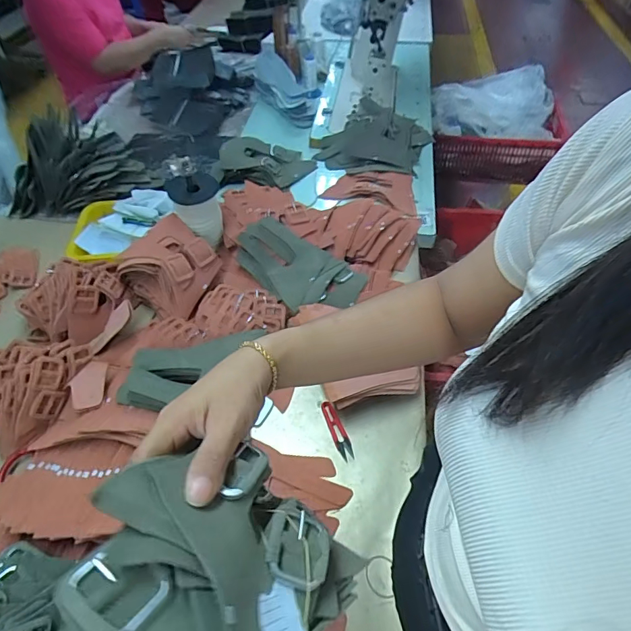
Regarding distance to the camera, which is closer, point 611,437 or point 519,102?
point 611,437

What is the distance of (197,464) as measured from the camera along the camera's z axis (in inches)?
10.63

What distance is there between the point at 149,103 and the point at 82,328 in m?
0.843

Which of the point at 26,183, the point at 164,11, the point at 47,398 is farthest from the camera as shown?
the point at 164,11

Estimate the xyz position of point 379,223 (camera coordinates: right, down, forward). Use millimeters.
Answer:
(135, -195, 922)

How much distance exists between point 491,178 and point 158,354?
1.423 metres

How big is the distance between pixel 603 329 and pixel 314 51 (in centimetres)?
150.4

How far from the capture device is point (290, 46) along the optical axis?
131.6cm

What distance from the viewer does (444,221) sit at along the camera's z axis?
51.17 inches

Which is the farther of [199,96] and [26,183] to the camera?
[199,96]

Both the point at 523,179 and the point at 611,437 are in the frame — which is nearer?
the point at 611,437

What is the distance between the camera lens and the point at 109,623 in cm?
21.0

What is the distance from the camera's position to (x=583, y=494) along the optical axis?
7.80 inches

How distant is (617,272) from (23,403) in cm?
75.2

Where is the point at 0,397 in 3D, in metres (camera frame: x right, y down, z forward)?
(-0.471, 0.122, 0.650)

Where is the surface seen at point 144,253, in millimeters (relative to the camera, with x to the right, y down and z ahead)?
(-315, -114, 801)

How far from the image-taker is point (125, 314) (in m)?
0.779

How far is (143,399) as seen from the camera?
0.675 meters

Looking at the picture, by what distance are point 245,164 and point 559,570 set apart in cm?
99.4

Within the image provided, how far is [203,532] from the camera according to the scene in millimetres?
248

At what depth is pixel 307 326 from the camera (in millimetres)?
367

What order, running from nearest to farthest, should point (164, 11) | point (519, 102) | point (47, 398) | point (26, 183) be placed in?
1. point (47, 398)
2. point (26, 183)
3. point (519, 102)
4. point (164, 11)

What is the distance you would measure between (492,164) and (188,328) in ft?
4.331
